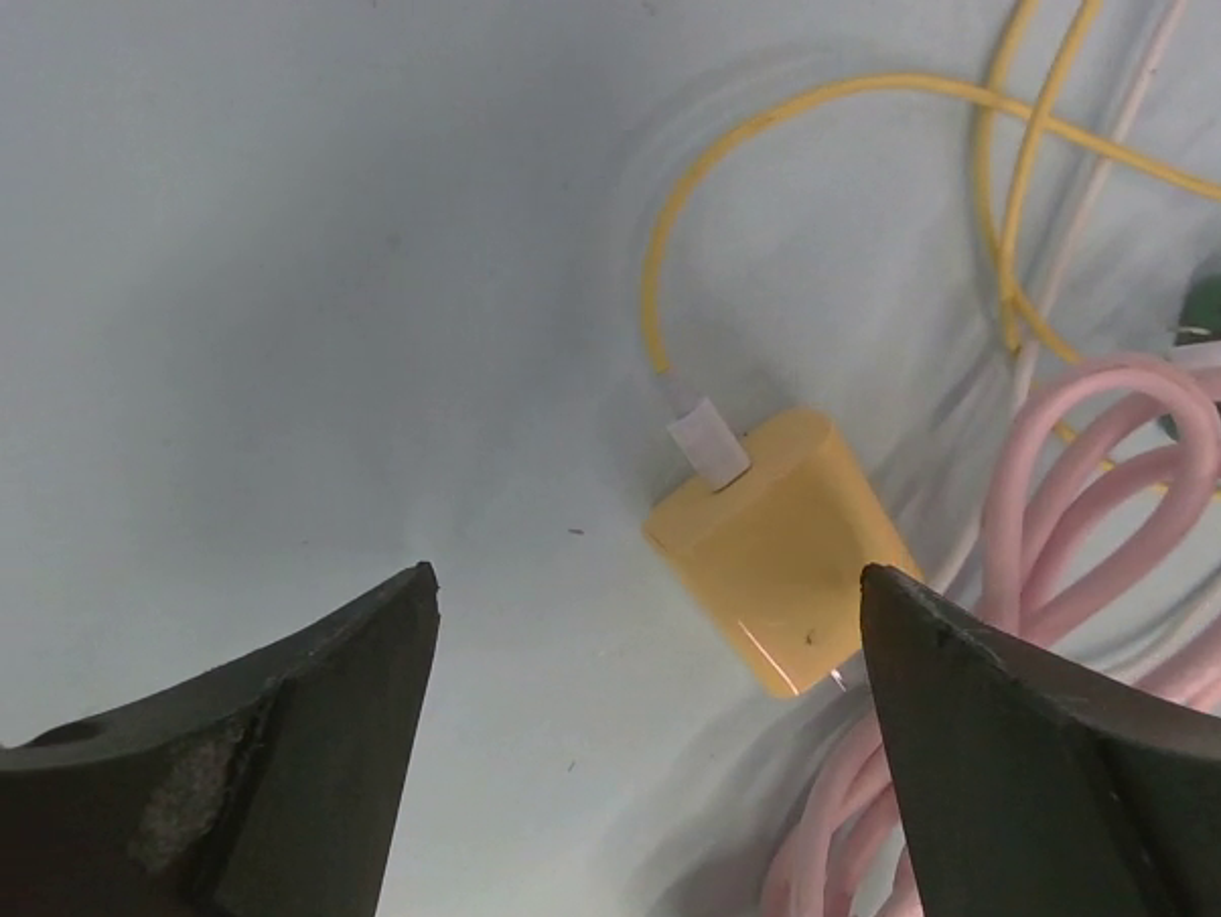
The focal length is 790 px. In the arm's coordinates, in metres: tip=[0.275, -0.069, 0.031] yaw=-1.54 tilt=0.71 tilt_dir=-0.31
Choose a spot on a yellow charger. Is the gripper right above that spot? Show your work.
Yellow charger: pixel (773, 548)
Where the gripper would land: (617, 551)
Gap right in the image ≈ 0.024 m
Gap up in the image ≈ 0.006 m
Image right, in the arm's axes = (cos(yaw), sin(yaw)) = (cos(-1.54), sin(-1.54)) = (0.031, -1.000)
Image up, in the arm's axes = (-sin(yaw), cos(yaw)) = (1.000, 0.031)
Move = gap right × image right + gap up × image up = 0.024 × (0.031, -1.000) + 0.006 × (1.000, 0.031) = (0.007, -0.024) m
Goal = tip + move = (0.275, -0.069) + (0.007, -0.024) = (0.282, -0.093) m
Distance to move = √(0.007² + (-0.024)²) = 0.025 m
Lined up (within 0.02 m)? 0.025 ≥ 0.02, so no
